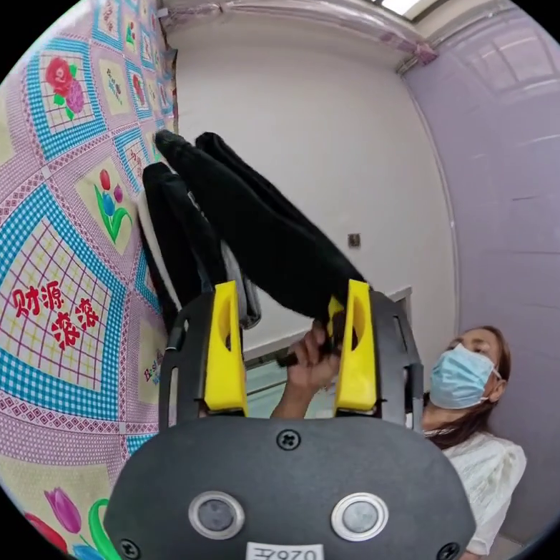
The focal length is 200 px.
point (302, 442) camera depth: 0.04 m
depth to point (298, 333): 1.09 m
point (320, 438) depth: 0.04 m
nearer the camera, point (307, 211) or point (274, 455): point (274, 455)
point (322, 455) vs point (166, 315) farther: point (166, 315)
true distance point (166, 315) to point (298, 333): 0.81 m
